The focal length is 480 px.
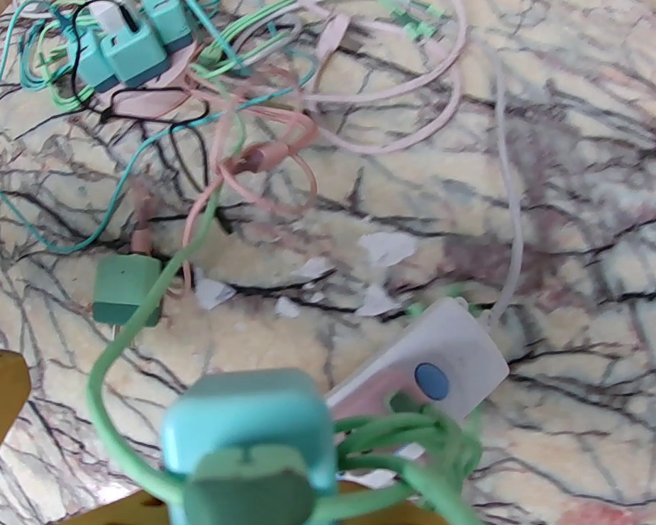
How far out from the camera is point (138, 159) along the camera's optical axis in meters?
0.35

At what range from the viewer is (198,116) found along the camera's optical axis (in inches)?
14.08

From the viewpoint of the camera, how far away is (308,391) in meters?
0.07

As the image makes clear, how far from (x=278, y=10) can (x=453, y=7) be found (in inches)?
6.24

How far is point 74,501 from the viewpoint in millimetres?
265

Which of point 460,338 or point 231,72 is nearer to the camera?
point 460,338

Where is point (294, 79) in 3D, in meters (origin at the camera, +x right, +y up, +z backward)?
(-0.024, 0.144, -0.358)

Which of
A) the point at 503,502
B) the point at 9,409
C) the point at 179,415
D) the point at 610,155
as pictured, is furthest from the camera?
the point at 610,155

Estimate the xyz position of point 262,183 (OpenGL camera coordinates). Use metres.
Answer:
(-0.046, 0.055, -0.331)

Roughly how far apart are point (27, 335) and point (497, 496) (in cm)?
35.1

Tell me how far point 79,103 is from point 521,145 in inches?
15.02

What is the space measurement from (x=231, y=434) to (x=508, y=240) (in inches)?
10.68

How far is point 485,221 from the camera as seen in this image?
0.30 meters

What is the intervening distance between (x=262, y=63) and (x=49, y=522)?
0.40 m

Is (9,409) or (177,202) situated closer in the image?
(9,409)

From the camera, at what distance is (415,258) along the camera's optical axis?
301 millimetres

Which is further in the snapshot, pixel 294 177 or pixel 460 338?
pixel 294 177

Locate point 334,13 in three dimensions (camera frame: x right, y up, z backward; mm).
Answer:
(10, 190, -331)

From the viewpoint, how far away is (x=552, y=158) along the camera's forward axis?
314mm

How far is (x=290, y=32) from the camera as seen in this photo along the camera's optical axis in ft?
1.15

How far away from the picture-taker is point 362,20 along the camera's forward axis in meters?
0.37

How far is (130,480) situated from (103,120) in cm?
29.6

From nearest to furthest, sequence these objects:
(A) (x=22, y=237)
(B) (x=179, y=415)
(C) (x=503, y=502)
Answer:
(B) (x=179, y=415) < (C) (x=503, y=502) < (A) (x=22, y=237)
